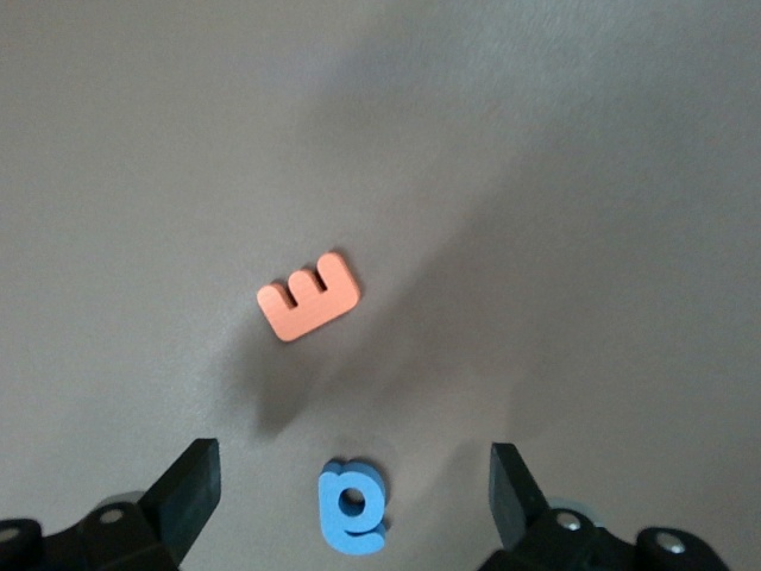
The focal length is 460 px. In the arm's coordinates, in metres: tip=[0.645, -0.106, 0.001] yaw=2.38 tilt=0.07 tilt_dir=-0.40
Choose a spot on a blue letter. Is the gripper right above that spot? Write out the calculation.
Blue letter: at (352, 526)
Where the gripper would land: (356, 460)
Gap right in the picture ≈ -0.002 m
Gap up in the picture ≈ -0.024 m
Picture right, in the arm's axes = (cos(yaw), sin(yaw)) = (cos(2.38), sin(2.38)) = (-0.724, 0.690)
Picture up, in the arm's axes = (-sin(yaw), cos(yaw)) = (-0.690, -0.724)
Move = gap right × picture right + gap up × picture up = -0.002 × (-0.724, 0.690) + (-0.024) × (-0.690, -0.724) = (0.018, 0.016) m
Target = tip + move = (0.645, -0.106) + (0.018, 0.016) = (0.663, -0.090) m
Distance to move = √(0.018² + 0.016²) = 0.024 m
Lined up (within 0.02 m)? 0.024 ≥ 0.02, so no
